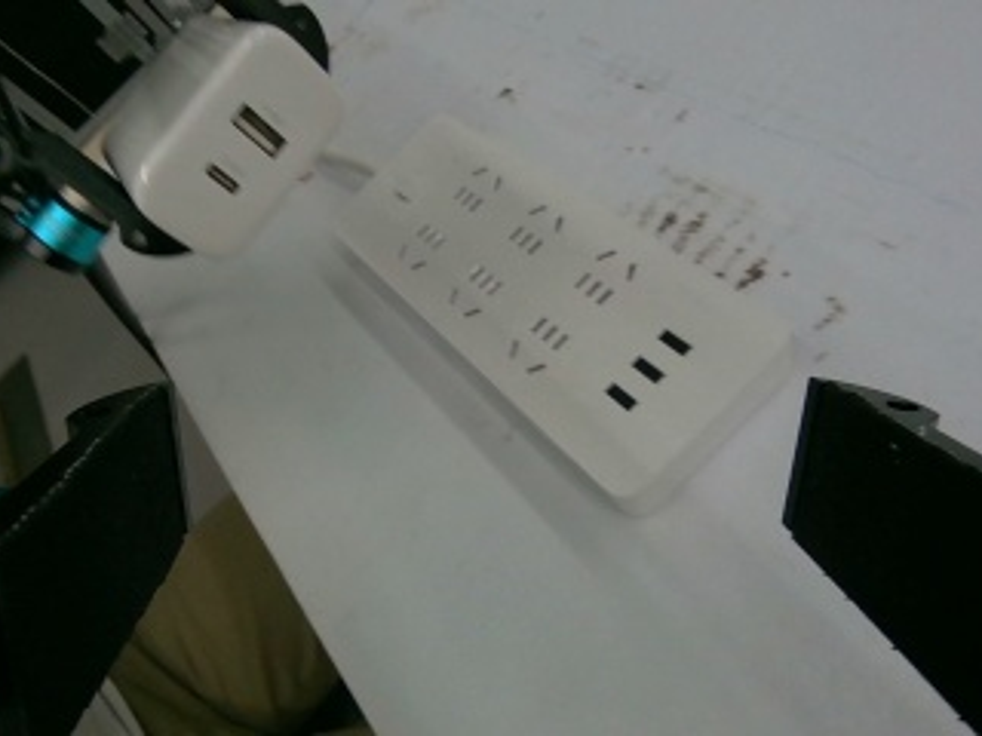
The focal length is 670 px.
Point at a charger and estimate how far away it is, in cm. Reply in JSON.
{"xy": [228, 130], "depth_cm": 13.6}
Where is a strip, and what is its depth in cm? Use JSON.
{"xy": [563, 308], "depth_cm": 27.0}
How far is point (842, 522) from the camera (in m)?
0.09
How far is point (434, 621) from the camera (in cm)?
27.0
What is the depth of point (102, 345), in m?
1.47
